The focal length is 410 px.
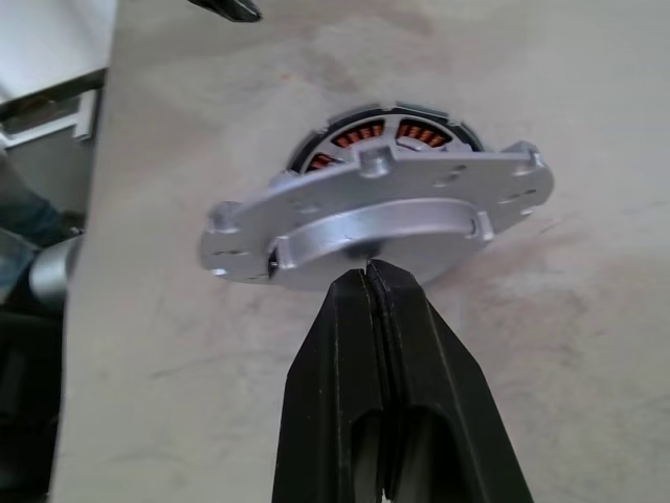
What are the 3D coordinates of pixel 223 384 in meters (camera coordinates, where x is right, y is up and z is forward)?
(-0.047, -0.059, 0.183)

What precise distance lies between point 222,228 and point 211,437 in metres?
0.112

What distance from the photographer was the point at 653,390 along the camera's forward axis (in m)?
0.150

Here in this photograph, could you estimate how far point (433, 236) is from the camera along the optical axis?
0.100 metres

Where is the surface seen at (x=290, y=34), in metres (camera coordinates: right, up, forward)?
(-0.029, 0.160, 0.304)

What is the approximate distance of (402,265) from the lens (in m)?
0.119

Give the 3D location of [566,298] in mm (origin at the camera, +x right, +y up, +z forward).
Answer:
(99, -20, 173)

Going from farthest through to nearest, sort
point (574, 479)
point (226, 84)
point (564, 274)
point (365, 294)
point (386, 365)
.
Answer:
1. point (226, 84)
2. point (564, 274)
3. point (574, 479)
4. point (365, 294)
5. point (386, 365)

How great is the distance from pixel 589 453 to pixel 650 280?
0.076 meters

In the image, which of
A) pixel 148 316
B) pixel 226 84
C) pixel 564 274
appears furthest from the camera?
pixel 226 84

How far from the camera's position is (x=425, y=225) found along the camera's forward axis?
0.317 feet

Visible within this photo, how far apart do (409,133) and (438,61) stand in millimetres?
111

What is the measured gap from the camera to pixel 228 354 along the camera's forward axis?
190 millimetres

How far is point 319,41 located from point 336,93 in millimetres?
60

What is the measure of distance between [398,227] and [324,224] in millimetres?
19

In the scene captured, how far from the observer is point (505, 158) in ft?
0.312

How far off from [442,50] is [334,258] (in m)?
0.198

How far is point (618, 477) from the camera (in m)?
0.140

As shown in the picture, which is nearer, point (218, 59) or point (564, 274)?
point (564, 274)

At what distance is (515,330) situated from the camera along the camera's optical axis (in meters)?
0.170

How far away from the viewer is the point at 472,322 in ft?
0.576

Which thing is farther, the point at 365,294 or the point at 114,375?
the point at 114,375
